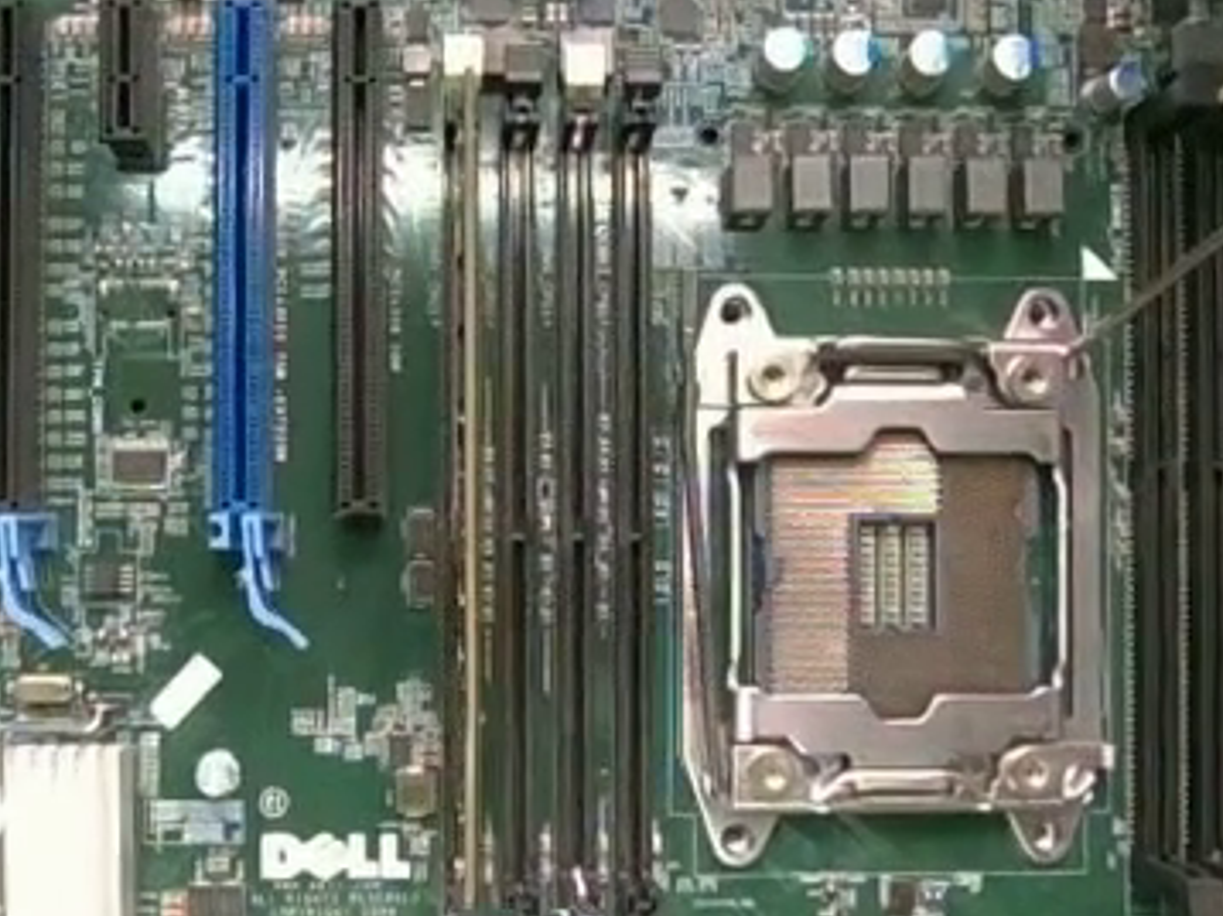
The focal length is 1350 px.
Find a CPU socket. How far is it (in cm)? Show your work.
Position in the image: (893, 493)
Endpoints: (893, 341), (898, 816)
Size in pixels = √((898 − 893)² + (816 − 341)²) = 475 px
Actual size ≈ 8.5 cm
Distance = focal length × actual size / size in pixels = 1350 × 8.5 / 475 = 24.2 cm
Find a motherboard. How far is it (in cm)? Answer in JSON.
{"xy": [514, 415], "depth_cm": 24.1}
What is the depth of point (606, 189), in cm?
24.2
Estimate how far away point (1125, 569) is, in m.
0.244
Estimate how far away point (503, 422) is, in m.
0.241
